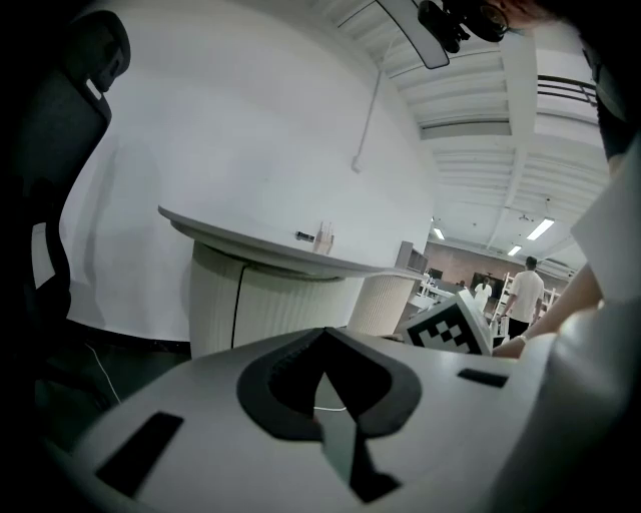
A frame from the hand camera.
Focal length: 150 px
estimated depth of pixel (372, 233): 112.4 centimeters.
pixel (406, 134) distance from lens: 113.3 centimeters.
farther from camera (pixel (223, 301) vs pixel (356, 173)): Pixel (356, 173).
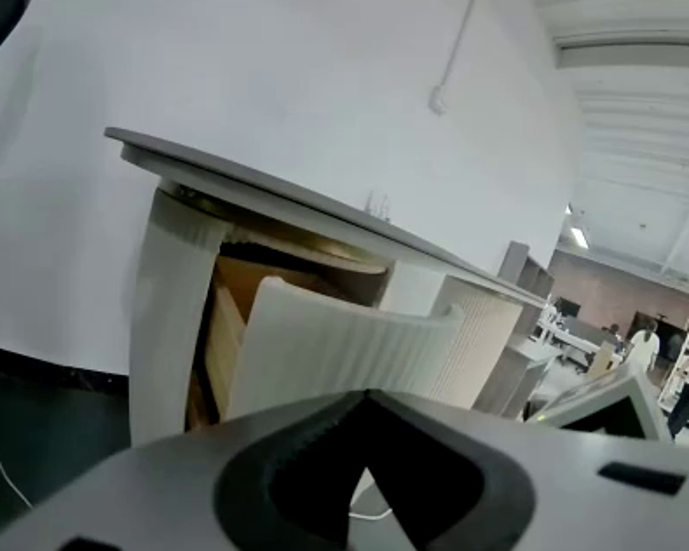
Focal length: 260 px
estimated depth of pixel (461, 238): 112.9 centimeters.
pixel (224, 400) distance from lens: 22.6 centimeters.
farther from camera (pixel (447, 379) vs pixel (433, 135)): Pixel (433, 135).
